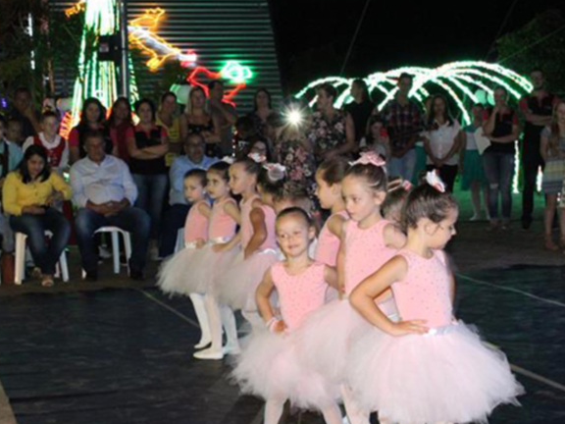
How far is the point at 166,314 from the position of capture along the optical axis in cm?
988

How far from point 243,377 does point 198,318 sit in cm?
294

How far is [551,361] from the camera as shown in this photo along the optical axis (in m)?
7.61

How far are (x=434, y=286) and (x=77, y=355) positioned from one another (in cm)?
408

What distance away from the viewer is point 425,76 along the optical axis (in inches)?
886

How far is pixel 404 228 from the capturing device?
4846 mm

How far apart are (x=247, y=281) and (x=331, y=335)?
80.4 inches

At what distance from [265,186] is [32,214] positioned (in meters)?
5.18

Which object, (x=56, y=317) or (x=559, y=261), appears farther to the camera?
(x=559, y=261)

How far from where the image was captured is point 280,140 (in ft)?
36.6

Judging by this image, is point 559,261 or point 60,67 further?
point 60,67

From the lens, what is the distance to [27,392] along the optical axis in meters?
7.22

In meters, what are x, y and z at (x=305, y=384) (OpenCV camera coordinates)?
(0.10, 0.73, 5.32)

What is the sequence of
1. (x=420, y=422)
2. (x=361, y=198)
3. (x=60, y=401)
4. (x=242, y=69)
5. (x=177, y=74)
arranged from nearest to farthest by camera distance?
1. (x=420, y=422)
2. (x=361, y=198)
3. (x=60, y=401)
4. (x=177, y=74)
5. (x=242, y=69)

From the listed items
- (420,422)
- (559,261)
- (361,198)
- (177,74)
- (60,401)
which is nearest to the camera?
(420,422)

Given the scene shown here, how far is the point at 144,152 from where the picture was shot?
13.0 m

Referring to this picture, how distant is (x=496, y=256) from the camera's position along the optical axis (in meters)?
12.7

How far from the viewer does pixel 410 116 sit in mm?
14660

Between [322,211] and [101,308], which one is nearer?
[101,308]

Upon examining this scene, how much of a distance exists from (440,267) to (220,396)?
2548 mm

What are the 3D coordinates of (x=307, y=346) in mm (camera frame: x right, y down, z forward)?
(104, 562, 5259)

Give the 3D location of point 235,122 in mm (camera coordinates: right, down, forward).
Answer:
(-504, -974, 13840)

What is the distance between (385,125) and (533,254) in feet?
8.37
